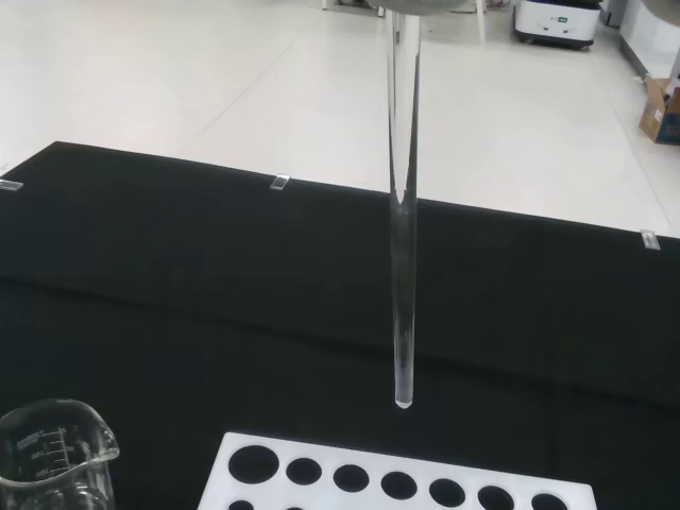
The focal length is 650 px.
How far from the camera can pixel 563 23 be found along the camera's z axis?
440.3cm

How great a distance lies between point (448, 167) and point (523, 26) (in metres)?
2.29

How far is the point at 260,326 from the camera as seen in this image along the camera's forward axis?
640 millimetres

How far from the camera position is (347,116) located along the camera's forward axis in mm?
3144

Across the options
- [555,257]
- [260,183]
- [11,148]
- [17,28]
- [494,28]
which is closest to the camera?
[555,257]

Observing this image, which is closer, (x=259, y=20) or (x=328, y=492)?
(x=328, y=492)

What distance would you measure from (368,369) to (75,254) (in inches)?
13.96

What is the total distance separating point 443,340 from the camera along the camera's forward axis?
64.5cm

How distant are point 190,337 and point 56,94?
2.81 m

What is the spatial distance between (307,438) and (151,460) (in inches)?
4.74

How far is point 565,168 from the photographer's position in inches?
111.14

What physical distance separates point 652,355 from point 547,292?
12.6 centimetres

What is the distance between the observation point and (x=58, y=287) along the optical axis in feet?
2.19

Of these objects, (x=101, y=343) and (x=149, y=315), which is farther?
(x=149, y=315)

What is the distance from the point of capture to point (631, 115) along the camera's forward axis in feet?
11.51

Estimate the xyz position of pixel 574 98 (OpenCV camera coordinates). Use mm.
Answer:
(1298, -887, 3673)

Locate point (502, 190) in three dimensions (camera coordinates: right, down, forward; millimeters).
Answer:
(633, -260, 2590)

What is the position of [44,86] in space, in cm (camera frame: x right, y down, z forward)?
(-141.1, -80.1, 309.5)

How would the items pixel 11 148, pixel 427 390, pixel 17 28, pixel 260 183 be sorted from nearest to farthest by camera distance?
pixel 427 390
pixel 260 183
pixel 11 148
pixel 17 28

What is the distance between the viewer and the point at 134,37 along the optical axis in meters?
3.92

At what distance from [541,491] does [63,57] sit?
3.67 meters

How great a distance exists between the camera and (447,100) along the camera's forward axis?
136.64 inches

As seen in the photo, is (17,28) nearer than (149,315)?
No
